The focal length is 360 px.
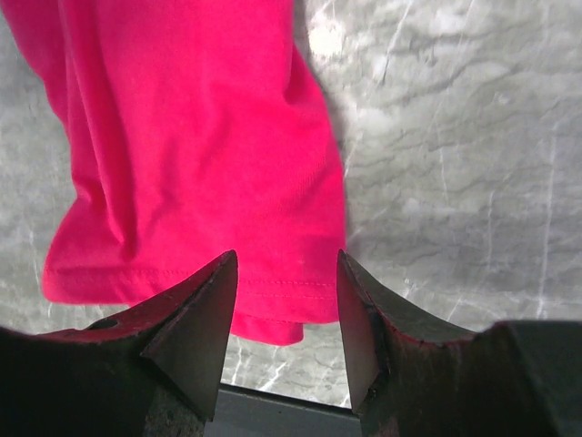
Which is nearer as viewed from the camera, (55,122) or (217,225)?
(217,225)

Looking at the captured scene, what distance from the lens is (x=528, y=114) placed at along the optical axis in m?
0.143

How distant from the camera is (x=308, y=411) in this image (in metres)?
0.227

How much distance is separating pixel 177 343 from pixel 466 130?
139mm

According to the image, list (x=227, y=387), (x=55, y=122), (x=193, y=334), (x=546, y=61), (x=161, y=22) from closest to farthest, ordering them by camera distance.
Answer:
(x=193, y=334) → (x=546, y=61) → (x=161, y=22) → (x=55, y=122) → (x=227, y=387)

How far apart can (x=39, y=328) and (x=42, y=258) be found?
71mm

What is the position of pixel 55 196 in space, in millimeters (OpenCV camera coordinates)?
(-162, -14, 236)

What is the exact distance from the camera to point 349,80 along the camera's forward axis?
16.0 cm

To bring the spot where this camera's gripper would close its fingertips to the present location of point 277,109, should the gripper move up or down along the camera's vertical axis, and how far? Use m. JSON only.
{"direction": "up", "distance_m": 0.066}

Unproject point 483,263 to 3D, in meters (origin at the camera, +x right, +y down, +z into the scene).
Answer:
(0.087, 0.022, 0.167)

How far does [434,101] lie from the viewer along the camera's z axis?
15.2cm

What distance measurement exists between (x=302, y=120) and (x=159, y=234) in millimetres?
107

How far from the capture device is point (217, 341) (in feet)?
0.384

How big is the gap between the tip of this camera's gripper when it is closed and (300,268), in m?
0.035

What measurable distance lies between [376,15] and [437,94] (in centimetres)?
4.2

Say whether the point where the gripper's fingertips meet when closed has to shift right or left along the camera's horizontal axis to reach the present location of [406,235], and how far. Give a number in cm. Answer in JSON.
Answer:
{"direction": "right", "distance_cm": 5.8}

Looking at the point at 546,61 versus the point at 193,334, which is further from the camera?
the point at 546,61

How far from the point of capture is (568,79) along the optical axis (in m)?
0.136

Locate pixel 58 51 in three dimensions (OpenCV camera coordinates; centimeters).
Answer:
(-12.6, -8.7, 18.6)

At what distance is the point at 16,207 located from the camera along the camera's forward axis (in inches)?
9.89

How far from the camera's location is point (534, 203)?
15.3cm

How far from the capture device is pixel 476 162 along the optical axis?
0.507 feet

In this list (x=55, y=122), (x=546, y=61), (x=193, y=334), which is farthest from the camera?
(x=55, y=122)

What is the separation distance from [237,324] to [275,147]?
101 mm

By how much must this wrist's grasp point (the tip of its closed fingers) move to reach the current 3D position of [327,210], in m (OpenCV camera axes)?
(0.020, -0.021, 0.025)

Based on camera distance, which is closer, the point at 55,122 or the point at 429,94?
the point at 429,94

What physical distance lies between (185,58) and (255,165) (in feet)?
0.191
